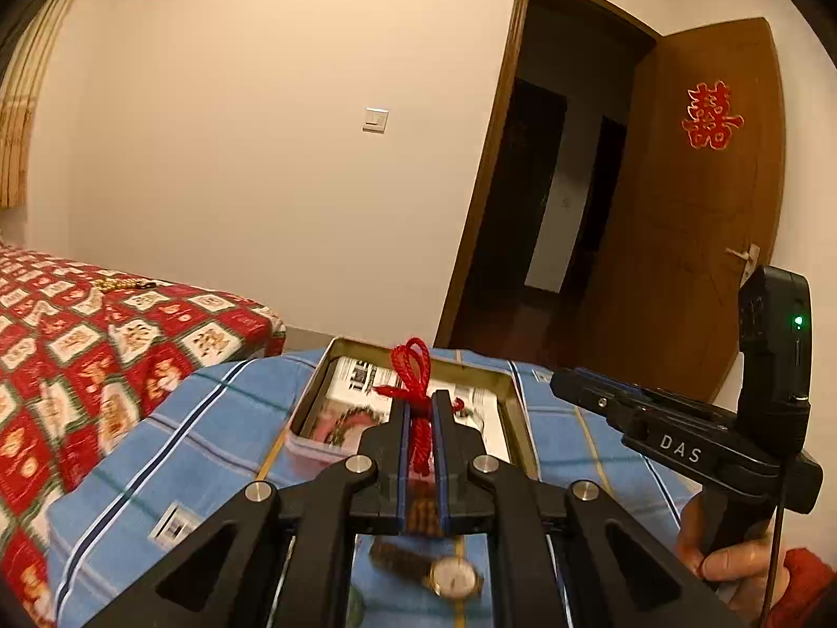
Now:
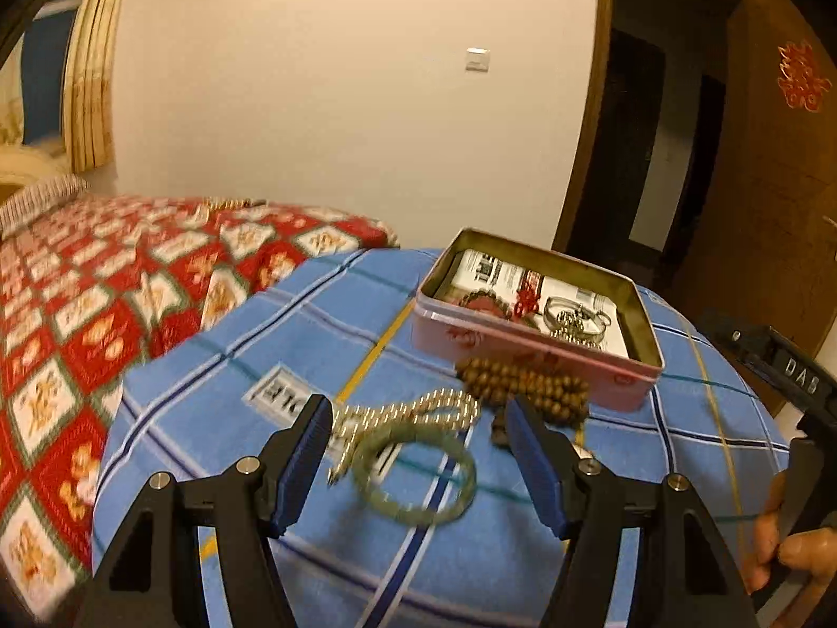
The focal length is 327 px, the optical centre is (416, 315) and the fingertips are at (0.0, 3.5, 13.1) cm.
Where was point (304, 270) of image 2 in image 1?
[188, 387]
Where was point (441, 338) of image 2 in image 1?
[315, 467]
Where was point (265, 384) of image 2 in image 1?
[165, 522]
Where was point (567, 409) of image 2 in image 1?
[441, 530]
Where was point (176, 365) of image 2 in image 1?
[90, 502]
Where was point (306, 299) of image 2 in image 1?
[190, 427]
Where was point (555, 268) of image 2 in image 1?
[431, 369]
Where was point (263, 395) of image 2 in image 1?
[166, 532]
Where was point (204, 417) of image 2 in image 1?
[123, 556]
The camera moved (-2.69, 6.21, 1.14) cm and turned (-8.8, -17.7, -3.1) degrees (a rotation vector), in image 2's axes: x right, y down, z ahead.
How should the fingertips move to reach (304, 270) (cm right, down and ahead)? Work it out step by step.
In image 1: (188, 387)
Lens distortion: too large to triangulate
Estimated depth ~ 30.7 cm
Right of the camera ~ -11.0 cm
Down from the camera ~ -4.5 cm
From the fingertips = (right, down, depth) - fingertips = (-11.0, -4.5, 30.7) - (0.0, 3.5, 13.1) = (-11.0, -8.0, 17.6) cm
Is that point where the fingertips would close? no
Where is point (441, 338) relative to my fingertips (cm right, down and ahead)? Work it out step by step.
In image 1: (315, 467)
Lens distortion: too large to triangulate
Estimated depth ~ 23.9 cm
Right of the camera = (x - centre x) * depth / focal length = (441 - 416) * 23.9 / 327 = 1.8 cm
Down from the camera = (y - centre y) * depth / focal length = (338 - 315) * 23.9 / 327 = 1.7 cm
From the fingertips = (right, down, depth) - fingertips = (1.8, 1.7, 23.9) - (0.0, 3.5, 13.1) = (1.8, -1.8, 10.8) cm
Is that point where the fingertips would close? no
